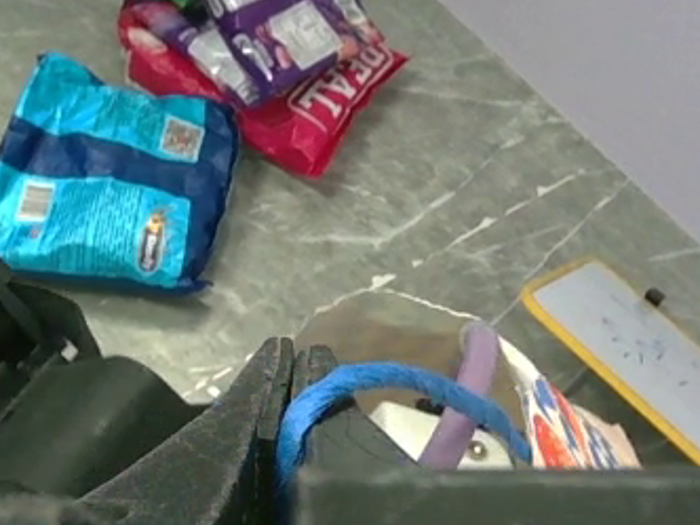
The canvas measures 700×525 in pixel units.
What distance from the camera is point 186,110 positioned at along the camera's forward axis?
25.53 inches

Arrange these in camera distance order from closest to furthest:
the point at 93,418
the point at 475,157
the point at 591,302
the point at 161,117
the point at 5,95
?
the point at 93,418
the point at 591,302
the point at 161,117
the point at 5,95
the point at 475,157

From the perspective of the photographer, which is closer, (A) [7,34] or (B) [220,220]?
(B) [220,220]

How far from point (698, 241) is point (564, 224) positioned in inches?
5.15

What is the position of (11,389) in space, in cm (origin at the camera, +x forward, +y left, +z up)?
(23.3, 9.6, -3.6)

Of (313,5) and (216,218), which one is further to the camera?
(313,5)

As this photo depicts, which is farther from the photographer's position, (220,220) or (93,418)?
(220,220)

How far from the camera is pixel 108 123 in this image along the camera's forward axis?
61.1 centimetres

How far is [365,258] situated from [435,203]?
0.091 meters

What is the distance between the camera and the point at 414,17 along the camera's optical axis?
855 mm

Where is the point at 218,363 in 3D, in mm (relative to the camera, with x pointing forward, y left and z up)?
(585, 93, -71)

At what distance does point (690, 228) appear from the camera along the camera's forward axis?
0.760 meters

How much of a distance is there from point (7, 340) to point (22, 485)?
78 mm

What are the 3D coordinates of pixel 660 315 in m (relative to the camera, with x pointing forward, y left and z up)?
(0.650, -0.242, -0.041)

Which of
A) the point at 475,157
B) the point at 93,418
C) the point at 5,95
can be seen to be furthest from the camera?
the point at 475,157

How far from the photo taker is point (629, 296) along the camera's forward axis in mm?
642

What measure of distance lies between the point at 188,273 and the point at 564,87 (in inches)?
16.91

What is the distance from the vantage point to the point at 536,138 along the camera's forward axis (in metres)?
0.789

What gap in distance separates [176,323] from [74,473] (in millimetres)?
439

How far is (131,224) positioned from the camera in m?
0.575

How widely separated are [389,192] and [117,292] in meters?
0.244

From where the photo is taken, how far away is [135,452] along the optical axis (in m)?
0.172

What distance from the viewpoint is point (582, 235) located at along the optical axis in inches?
28.74
